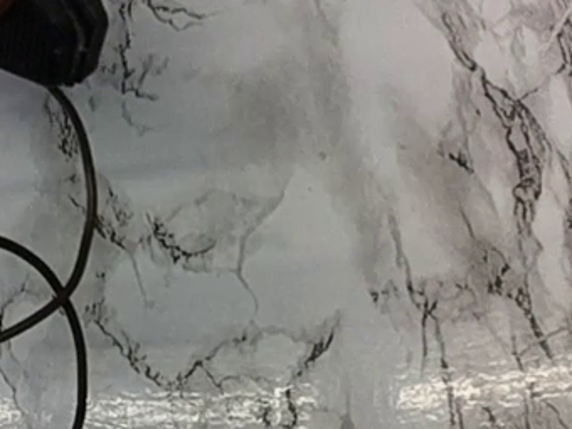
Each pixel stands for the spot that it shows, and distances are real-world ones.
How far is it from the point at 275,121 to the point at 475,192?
0.197ft

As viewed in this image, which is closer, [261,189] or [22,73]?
[22,73]

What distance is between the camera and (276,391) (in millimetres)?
147

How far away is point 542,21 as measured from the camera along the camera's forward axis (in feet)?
0.541

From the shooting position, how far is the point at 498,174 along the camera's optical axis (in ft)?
0.507

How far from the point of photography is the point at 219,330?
6.01 inches

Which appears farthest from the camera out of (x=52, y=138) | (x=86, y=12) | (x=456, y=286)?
(x=52, y=138)

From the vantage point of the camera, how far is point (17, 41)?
0.092 meters

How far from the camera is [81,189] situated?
16.9 cm

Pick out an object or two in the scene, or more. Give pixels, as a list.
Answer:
- wire (91,204)

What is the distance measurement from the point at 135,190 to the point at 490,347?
0.109 metres

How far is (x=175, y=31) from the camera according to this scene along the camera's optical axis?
180 millimetres

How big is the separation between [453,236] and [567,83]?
0.060 m

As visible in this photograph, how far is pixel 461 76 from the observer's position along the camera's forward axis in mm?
163

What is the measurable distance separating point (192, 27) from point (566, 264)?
13.3cm

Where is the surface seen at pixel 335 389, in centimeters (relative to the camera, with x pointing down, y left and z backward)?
(4.4, -1.4, -14.5)

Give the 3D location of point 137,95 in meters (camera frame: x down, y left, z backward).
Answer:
(-0.038, 0.046, -0.175)

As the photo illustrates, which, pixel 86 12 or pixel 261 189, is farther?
pixel 261 189
